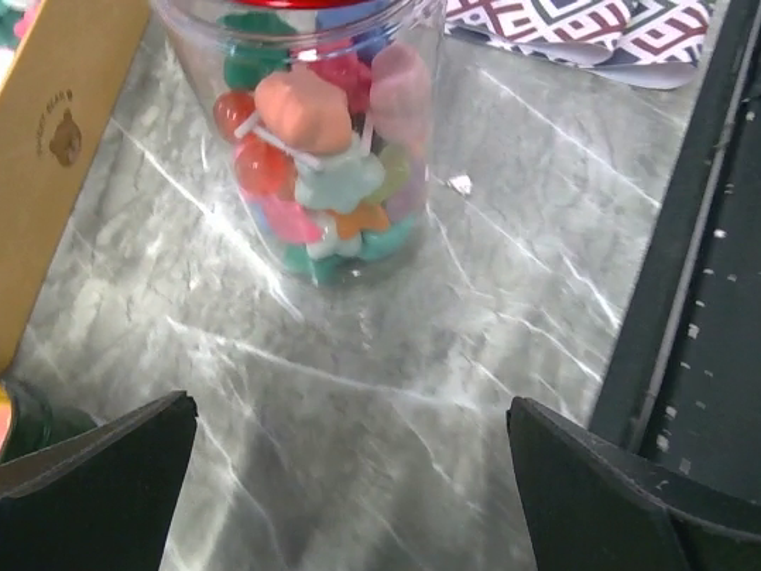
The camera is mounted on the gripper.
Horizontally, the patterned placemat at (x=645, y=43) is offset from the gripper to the right.
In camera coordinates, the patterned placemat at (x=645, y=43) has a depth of 0.223 m.
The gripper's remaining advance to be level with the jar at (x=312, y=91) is 0.039 m.
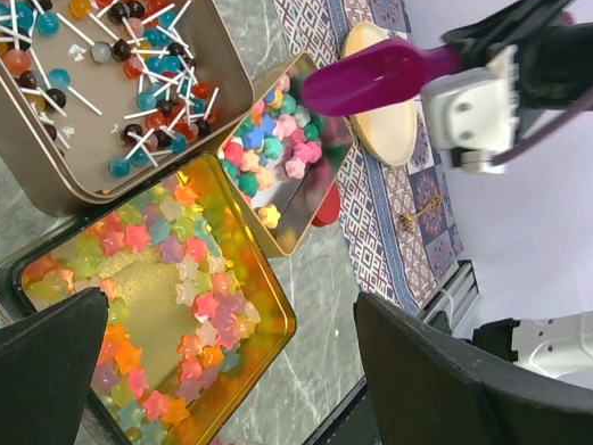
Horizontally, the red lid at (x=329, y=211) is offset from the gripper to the right.
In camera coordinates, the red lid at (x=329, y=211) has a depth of 0.506 m.
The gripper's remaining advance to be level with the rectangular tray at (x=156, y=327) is 0.085 m.
